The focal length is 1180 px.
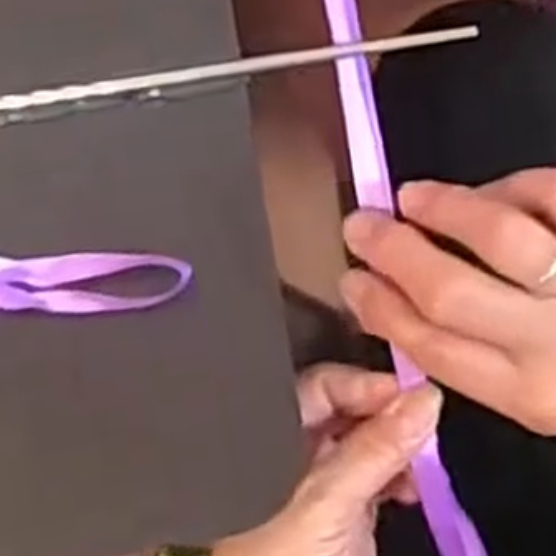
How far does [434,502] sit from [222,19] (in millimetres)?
187

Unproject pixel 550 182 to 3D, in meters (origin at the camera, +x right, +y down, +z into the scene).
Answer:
(0.090, -0.032, 0.391)

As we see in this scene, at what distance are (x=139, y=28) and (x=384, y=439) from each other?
0.16m

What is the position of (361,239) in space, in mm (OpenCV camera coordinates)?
(29, -13, 411)

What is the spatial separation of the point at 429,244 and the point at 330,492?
9.0 cm

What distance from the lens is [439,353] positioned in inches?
15.98

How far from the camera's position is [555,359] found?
1.283 feet

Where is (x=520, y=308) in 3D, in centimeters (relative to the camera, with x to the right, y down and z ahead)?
(8.0, 1.0, 38.5)

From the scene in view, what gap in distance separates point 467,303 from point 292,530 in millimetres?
98

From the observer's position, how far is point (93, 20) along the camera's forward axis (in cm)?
41.4

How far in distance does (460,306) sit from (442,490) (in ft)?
0.28

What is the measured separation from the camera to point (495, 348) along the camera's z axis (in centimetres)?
39.6

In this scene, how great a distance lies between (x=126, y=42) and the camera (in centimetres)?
41.3

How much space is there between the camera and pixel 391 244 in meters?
0.40

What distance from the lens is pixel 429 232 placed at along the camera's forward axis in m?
0.39

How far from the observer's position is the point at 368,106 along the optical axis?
1.368 ft

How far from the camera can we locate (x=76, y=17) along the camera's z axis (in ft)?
1.36

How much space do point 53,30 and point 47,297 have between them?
9.1cm
